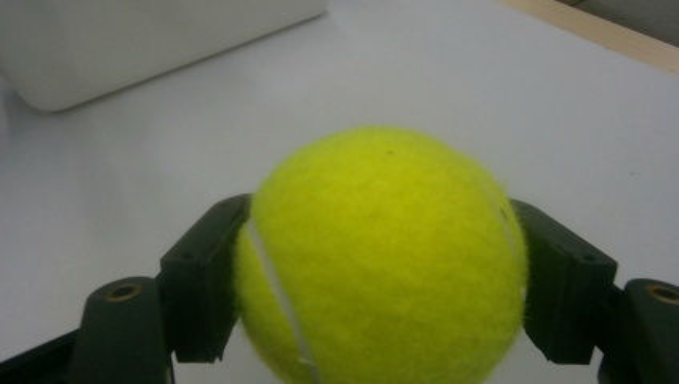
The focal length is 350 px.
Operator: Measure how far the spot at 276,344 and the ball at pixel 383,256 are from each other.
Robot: Best guess: 28 millimetres.
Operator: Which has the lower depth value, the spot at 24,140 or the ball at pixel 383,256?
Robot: That's the ball at pixel 383,256.
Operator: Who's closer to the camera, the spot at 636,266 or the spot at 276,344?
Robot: Closer: the spot at 276,344
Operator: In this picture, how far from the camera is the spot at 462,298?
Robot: About 64 millimetres from the camera.
